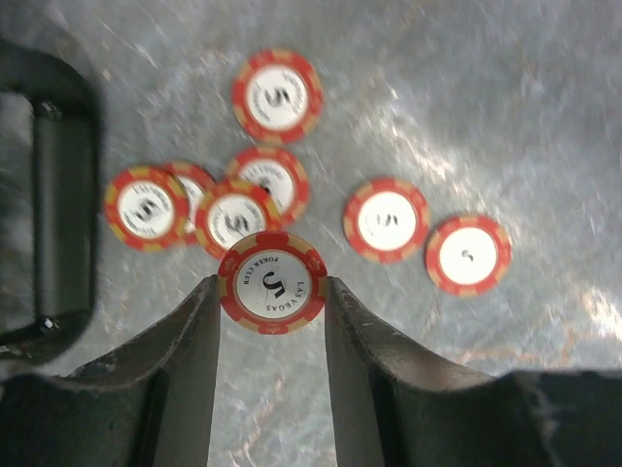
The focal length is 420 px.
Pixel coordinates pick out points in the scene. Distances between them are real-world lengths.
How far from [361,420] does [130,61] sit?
0.176 metres

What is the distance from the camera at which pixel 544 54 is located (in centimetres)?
18.7

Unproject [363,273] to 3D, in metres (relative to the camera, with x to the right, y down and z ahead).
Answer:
(0.025, 0.020, 0.207)

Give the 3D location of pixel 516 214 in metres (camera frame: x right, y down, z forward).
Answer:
(0.095, -0.009, 0.203)

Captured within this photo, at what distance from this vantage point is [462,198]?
20.1 centimetres

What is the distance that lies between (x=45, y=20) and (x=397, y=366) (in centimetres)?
20.4

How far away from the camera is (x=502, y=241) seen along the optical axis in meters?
0.204

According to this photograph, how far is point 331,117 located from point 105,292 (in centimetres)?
14.1

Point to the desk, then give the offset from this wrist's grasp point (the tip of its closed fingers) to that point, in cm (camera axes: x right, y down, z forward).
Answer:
[493, 97], offset (9.3, -7.9, 4.2)

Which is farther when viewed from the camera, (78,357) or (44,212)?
(78,357)

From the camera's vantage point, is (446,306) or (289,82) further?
(446,306)

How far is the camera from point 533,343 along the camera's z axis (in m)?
0.219

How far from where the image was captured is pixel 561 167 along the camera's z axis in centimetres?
19.9

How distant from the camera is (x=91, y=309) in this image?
7.90 inches

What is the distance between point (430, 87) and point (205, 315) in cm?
14.3

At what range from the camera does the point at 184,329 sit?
0.094 meters

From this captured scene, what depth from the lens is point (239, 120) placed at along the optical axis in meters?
0.186

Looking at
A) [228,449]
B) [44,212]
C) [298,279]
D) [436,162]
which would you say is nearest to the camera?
[298,279]
